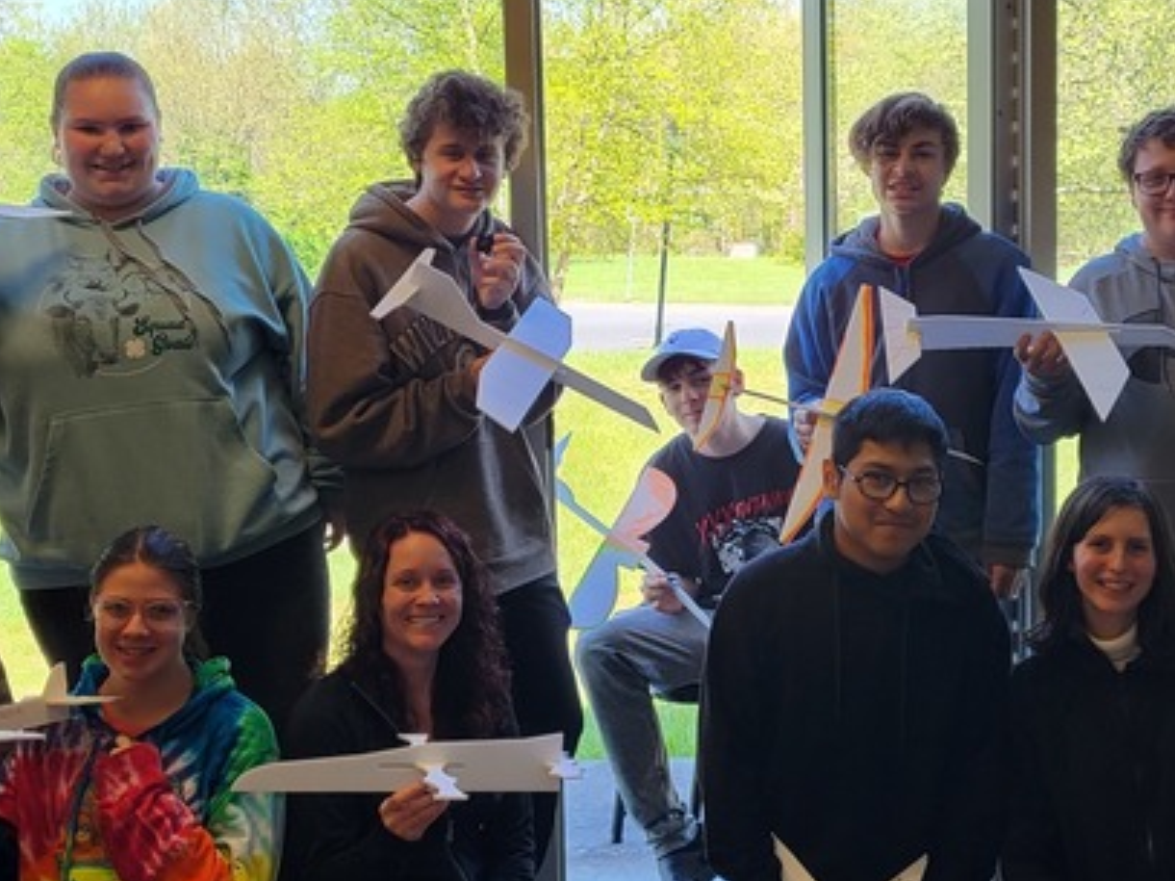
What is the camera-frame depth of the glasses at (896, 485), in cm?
342.9
